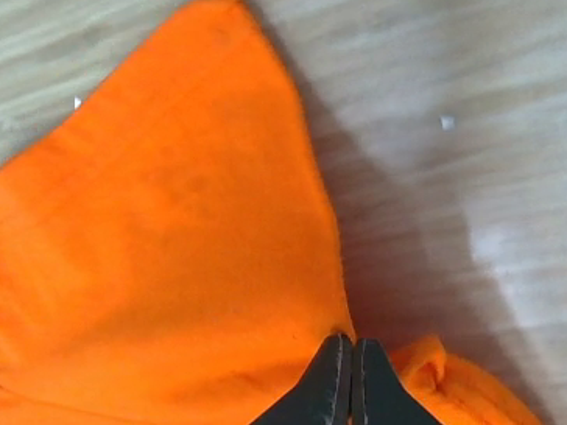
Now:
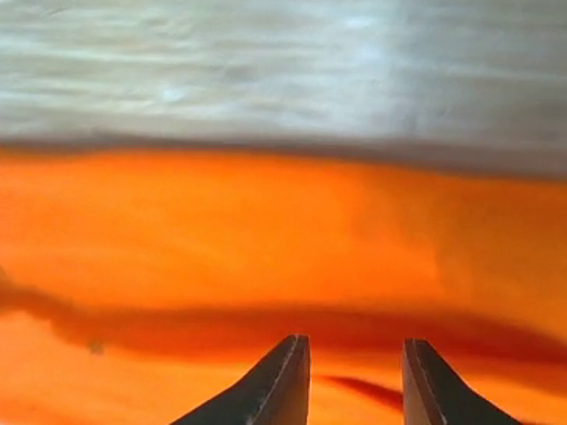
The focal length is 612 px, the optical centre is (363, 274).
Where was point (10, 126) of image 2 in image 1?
out of view
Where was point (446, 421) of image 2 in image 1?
on the gripper
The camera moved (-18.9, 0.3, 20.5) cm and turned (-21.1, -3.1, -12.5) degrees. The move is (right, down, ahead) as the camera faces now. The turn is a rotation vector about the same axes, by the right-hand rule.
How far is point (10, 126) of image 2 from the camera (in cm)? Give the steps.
In image 1: out of view, so can't triangulate
Depth by eye ≈ 20.6 cm
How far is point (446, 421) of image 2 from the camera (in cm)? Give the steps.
In image 1: it moves with the camera, so can't triangulate
Depth by eye ≈ 9.1 cm
